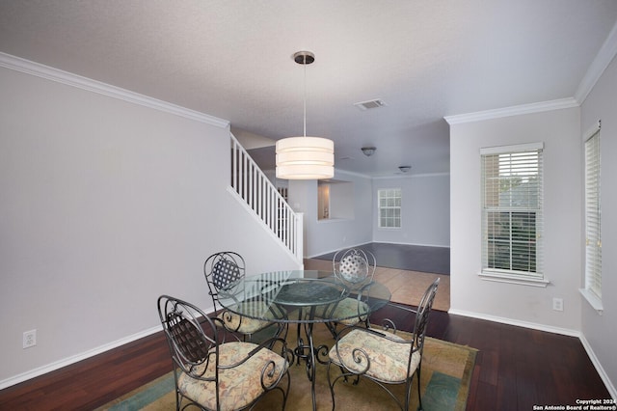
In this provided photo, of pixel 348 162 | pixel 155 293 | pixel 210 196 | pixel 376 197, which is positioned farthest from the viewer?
pixel 376 197

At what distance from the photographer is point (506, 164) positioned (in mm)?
3451

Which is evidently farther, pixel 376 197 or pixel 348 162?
pixel 376 197

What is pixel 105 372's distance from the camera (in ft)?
8.02

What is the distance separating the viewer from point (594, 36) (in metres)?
1.94

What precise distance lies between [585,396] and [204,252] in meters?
3.67

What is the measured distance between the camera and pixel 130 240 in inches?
118

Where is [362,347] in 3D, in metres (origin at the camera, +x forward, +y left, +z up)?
(1.98, -0.35, -0.93)

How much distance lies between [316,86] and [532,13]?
5.32 feet

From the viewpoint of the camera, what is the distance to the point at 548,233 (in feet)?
10.6

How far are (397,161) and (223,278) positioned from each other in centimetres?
557

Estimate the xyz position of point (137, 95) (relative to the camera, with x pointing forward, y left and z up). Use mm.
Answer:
(3002, 1704, 1099)

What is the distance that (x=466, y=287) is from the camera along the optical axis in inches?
146

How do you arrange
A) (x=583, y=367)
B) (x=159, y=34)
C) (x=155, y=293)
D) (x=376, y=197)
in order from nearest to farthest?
(x=159, y=34)
(x=583, y=367)
(x=155, y=293)
(x=376, y=197)

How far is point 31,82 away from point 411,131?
4.27 m

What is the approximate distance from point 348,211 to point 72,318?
784 centimetres

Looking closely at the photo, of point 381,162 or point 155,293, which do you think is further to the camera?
point 381,162

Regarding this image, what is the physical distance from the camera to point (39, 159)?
2.44 metres

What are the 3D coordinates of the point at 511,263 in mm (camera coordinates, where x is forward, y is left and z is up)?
(3455, -2326, -669)

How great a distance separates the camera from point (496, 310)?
11.6ft

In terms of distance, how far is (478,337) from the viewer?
3.10 meters

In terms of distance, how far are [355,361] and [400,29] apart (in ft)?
6.85
